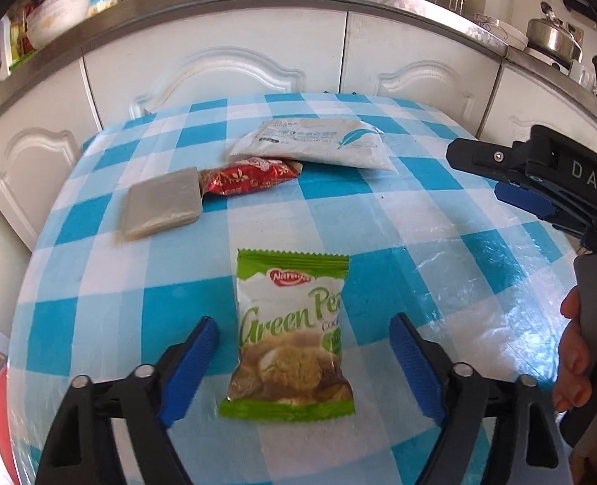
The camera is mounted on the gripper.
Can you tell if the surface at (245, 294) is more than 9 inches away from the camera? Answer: No
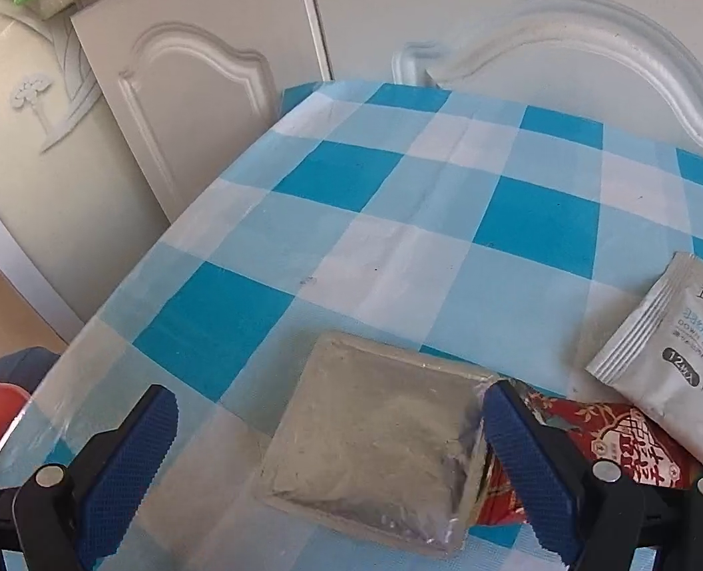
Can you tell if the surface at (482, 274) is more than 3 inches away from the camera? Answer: Yes
